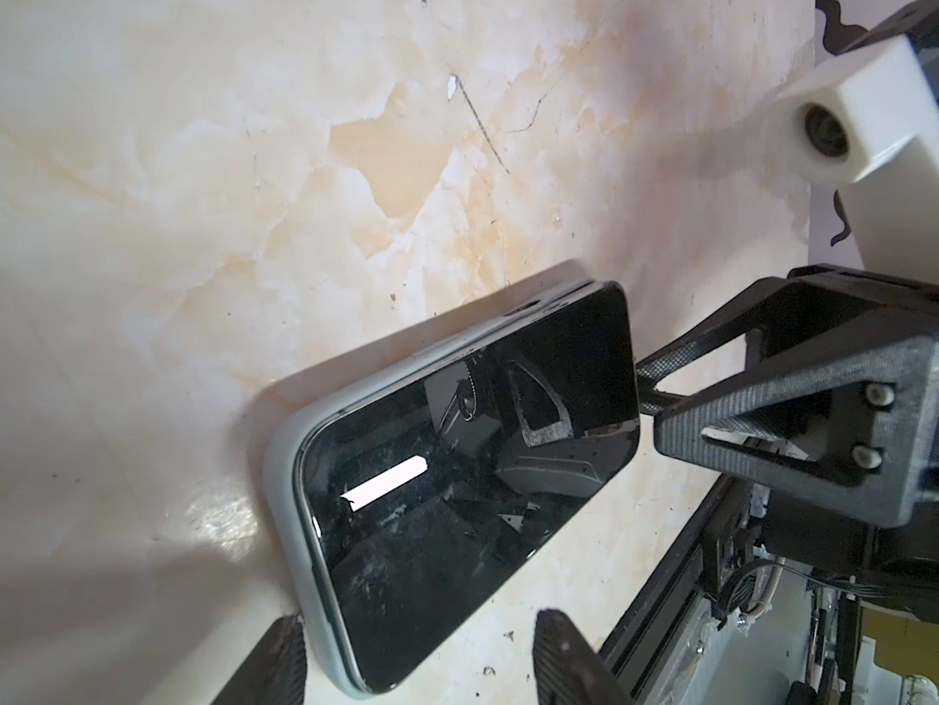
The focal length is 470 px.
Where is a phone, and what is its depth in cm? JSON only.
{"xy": [434, 470], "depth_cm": 12.3}
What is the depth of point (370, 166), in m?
0.121
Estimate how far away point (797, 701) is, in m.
0.547
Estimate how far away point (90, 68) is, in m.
0.081
